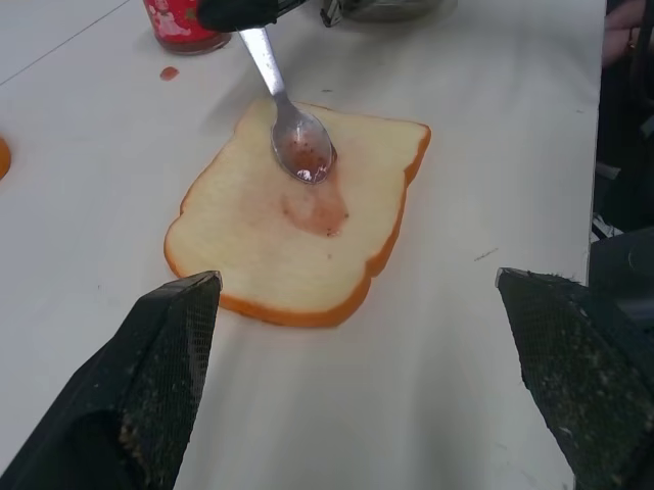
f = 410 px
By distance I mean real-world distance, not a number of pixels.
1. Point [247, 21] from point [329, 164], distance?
around 8.0 centimeters
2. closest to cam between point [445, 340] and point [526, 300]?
point [526, 300]
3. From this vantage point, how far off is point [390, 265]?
around 18.4 centimeters
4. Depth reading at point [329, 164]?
around 21.0 centimeters
